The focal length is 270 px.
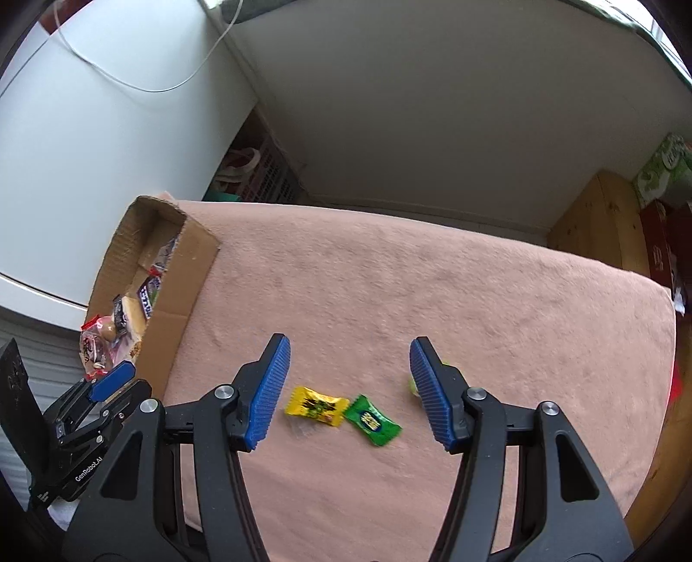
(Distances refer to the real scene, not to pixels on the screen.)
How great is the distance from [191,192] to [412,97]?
52.6 centimetres

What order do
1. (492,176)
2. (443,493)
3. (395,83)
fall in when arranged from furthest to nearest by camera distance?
(492,176)
(395,83)
(443,493)

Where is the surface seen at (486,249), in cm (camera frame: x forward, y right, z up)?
(21.7, 12.5, 2.2)

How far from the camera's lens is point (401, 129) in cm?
60.2

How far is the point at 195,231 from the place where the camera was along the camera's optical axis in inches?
9.53

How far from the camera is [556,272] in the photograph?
0.19 m

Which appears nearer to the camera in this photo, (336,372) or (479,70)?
(336,372)

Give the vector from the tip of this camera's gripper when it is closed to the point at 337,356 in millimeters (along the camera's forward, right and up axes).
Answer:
(92, -10, -34)

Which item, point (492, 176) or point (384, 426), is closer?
point (384, 426)

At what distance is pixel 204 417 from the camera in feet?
0.20

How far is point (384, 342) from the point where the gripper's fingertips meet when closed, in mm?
93

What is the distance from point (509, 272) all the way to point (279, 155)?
0.79 m

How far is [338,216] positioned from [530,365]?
22.9cm

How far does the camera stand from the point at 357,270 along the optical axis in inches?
9.41

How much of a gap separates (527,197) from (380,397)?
0.81 meters

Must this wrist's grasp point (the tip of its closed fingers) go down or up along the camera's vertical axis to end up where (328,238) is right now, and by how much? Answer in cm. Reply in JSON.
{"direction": "up", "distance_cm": 7.0}

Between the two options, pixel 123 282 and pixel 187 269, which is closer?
pixel 187 269

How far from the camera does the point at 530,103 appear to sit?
38.5 centimetres

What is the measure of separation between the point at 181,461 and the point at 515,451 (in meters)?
0.35

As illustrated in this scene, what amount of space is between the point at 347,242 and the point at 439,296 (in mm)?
96

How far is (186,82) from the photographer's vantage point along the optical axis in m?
0.36

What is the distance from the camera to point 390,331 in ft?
0.71

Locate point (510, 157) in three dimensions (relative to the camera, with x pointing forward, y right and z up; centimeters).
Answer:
(56.3, 43.4, 30.9)

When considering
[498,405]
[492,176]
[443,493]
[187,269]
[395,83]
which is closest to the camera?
[498,405]

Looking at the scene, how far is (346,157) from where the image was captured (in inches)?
30.49

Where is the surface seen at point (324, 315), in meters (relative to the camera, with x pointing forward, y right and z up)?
(0.234, -0.020, -0.037)

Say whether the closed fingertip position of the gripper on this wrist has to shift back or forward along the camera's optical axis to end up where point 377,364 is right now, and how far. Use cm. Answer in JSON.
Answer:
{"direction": "forward", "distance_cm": 8.2}
